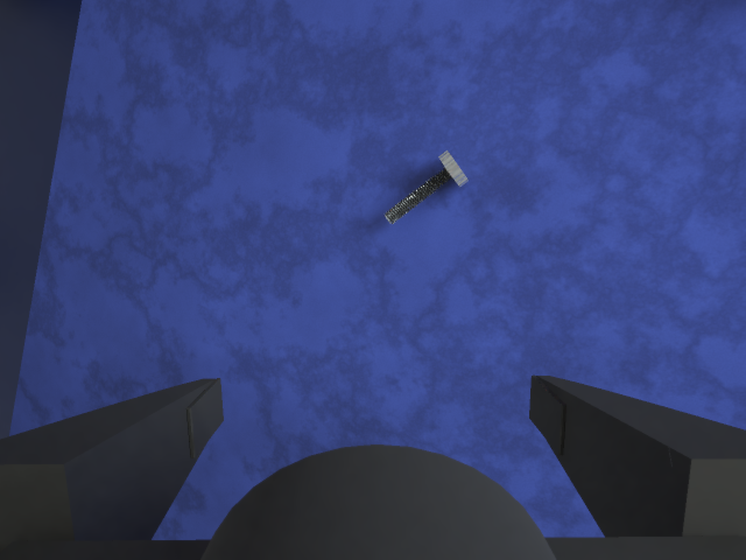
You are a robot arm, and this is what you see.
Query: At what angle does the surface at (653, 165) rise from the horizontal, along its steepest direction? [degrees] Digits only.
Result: 0
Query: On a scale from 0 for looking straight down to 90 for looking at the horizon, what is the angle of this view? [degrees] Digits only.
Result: 20
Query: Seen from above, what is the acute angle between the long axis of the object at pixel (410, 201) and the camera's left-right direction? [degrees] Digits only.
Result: 36
